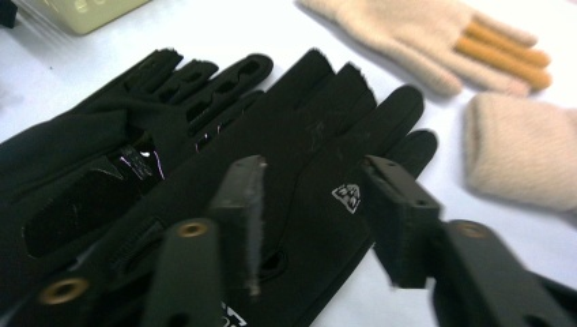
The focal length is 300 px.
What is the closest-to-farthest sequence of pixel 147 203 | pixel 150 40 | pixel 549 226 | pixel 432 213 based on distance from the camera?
pixel 432 213 → pixel 147 203 → pixel 549 226 → pixel 150 40

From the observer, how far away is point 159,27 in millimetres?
247

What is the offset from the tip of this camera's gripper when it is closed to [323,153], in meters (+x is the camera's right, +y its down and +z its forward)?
(0.012, -0.012, 0.063)

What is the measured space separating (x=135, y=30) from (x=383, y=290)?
265mm

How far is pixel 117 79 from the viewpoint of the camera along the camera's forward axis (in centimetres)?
20.3

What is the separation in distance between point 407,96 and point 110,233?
0.189m

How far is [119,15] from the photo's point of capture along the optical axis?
0.821 feet

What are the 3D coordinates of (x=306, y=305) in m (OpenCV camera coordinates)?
(0.009, 0.067, 0.139)

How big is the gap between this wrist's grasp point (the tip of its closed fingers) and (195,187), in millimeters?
70

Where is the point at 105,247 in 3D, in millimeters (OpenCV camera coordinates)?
(-77, 36, 124)

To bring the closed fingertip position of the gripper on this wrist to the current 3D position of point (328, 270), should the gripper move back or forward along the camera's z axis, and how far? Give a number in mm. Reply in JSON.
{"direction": "forward", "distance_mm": 34}

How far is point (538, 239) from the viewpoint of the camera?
0.527 ft

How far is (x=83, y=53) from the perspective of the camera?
0.756ft

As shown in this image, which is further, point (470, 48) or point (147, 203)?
point (470, 48)

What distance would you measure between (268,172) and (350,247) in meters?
0.059

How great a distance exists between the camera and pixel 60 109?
0.666 ft

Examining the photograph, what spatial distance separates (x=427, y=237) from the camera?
7.1 cm

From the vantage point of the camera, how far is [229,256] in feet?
0.241

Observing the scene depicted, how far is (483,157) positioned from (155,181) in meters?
0.184

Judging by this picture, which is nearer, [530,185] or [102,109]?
[530,185]

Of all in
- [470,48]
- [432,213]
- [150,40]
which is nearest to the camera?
[432,213]

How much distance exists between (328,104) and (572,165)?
13.8 cm

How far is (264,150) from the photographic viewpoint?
17.3cm

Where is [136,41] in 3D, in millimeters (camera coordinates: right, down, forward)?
(-123, -99, 238)

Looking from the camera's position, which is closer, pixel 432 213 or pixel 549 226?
pixel 432 213

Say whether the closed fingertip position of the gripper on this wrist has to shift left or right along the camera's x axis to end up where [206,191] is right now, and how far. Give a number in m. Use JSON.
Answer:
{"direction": "left", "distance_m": 0.051}

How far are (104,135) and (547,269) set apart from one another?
25.1 centimetres
